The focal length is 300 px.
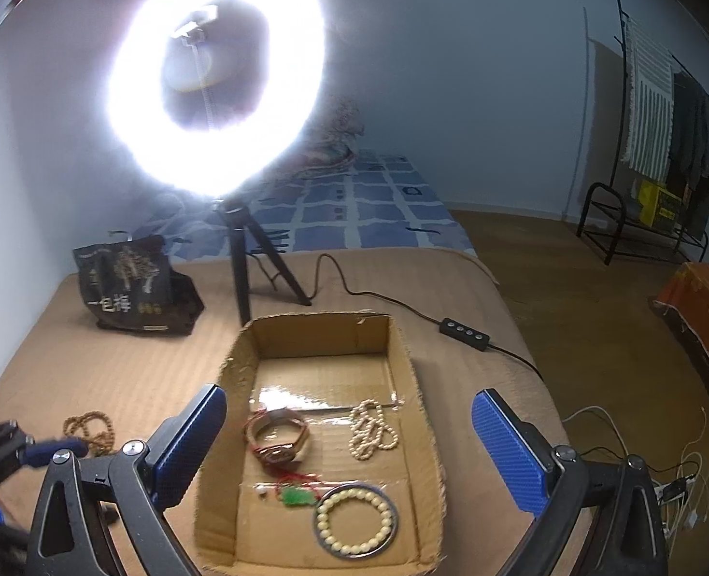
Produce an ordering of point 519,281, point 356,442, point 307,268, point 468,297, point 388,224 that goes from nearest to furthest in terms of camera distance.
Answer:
1. point 356,442
2. point 468,297
3. point 307,268
4. point 388,224
5. point 519,281

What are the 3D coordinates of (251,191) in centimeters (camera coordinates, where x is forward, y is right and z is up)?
(96.0, -35.7, 34.0)

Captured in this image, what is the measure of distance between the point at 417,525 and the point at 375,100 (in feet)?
5.246

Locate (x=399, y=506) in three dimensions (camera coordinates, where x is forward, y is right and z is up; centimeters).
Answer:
(20.2, 4.0, -18.6)

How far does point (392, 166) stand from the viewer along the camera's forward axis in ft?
4.025

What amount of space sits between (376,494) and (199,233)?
2.363ft

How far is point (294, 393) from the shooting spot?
304 millimetres

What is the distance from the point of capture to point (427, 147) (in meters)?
1.448

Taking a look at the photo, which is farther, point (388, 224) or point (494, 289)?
point (388, 224)

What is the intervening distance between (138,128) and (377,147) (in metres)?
1.367

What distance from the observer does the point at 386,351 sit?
1.138 ft

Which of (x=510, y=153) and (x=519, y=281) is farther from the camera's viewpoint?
(x=510, y=153)

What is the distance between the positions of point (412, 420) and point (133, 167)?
3.631 feet

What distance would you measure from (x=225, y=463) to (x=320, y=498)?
89mm

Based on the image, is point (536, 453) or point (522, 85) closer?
point (536, 453)

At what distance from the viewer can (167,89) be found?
0.786 feet

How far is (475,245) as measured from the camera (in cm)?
130.8

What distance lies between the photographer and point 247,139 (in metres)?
0.264

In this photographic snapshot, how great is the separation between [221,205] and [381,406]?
29.8 cm

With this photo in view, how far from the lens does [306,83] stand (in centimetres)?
22.0

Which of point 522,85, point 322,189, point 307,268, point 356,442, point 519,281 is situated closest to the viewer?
point 356,442

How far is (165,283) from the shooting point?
34.7cm

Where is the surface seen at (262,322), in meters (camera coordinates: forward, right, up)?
(0.321, -0.103, -0.038)
